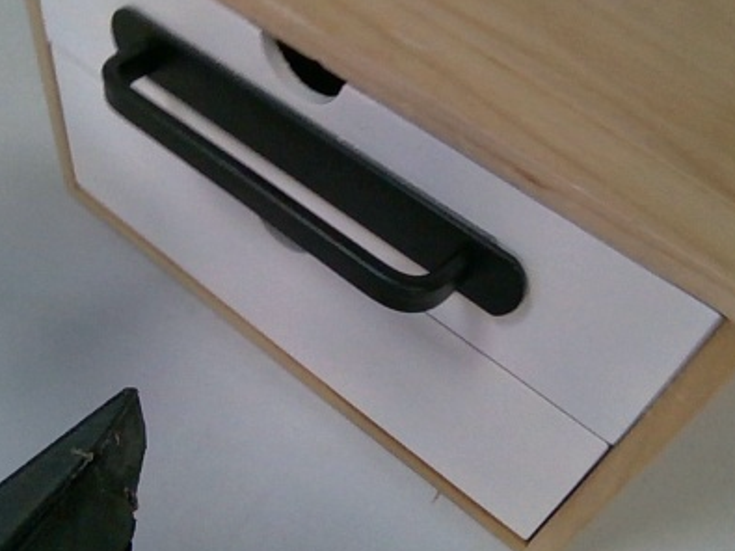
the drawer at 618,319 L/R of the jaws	Right.
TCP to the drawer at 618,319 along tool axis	11.6 centimetres.
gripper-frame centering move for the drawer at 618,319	Right 6.9 centimetres / down 6.9 centimetres.
